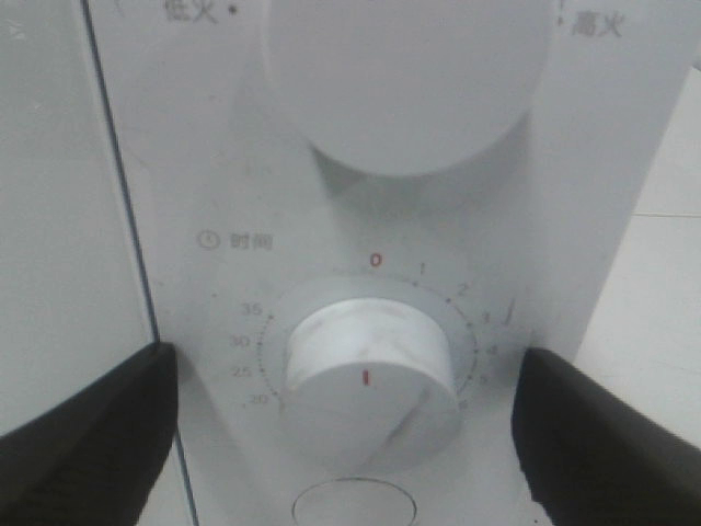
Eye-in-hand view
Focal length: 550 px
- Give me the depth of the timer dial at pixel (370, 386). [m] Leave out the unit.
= 0.102
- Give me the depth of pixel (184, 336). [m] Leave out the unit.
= 0.114
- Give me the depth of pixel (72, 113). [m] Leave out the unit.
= 0.091
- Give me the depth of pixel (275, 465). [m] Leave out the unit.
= 0.138
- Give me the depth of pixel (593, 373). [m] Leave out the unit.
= 0.268
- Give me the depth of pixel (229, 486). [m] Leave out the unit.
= 0.142
